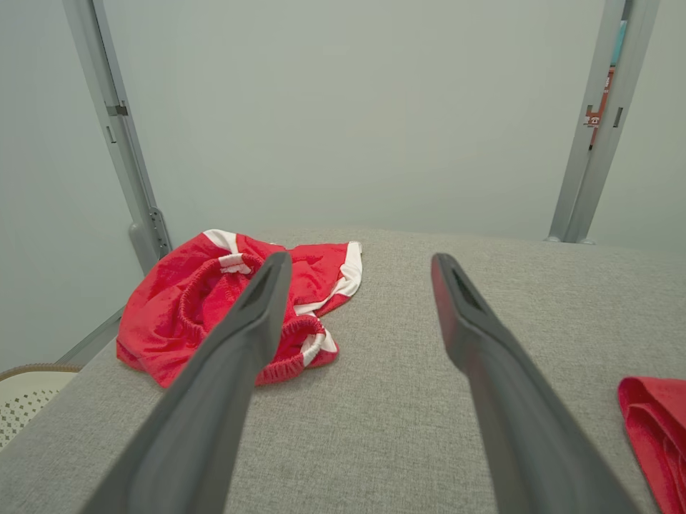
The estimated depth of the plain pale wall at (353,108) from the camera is 69cm.
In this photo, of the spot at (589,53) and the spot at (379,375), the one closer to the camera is the spot at (379,375).
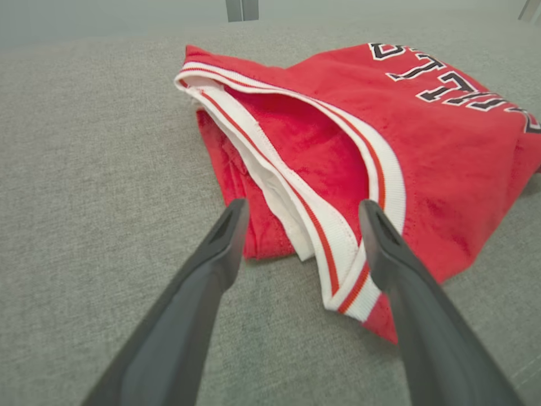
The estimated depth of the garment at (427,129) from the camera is 15cm.
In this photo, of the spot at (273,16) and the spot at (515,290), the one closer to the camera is the spot at (515,290).
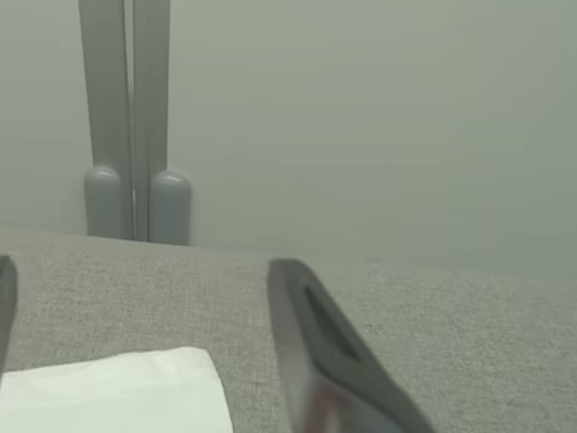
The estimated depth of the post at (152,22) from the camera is 52cm.
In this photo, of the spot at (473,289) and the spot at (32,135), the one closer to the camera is the spot at (473,289).
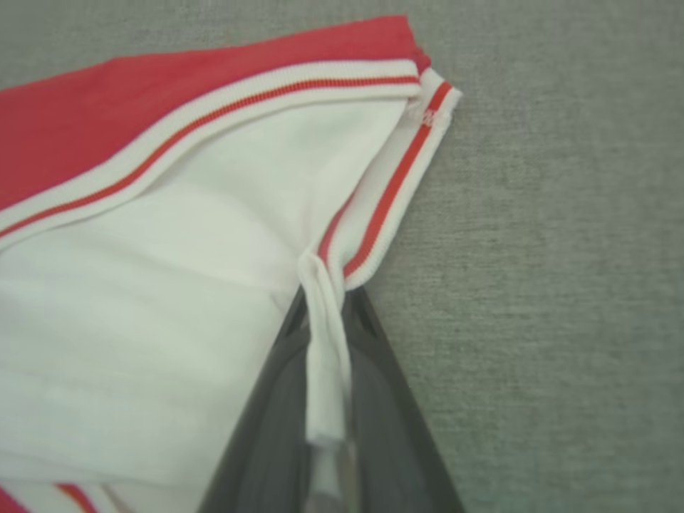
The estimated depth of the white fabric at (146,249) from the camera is 11cm.
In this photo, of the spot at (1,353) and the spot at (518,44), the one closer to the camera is the spot at (1,353).
